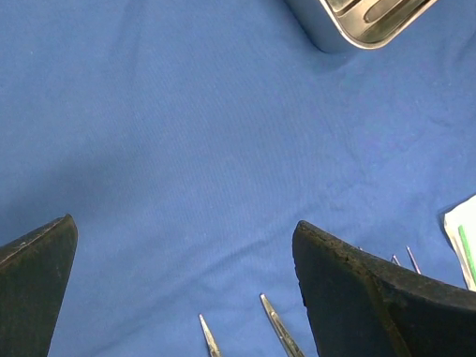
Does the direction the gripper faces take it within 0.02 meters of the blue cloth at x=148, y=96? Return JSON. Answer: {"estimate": false}
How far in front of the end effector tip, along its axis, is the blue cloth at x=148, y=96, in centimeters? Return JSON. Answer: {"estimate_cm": 14.5}
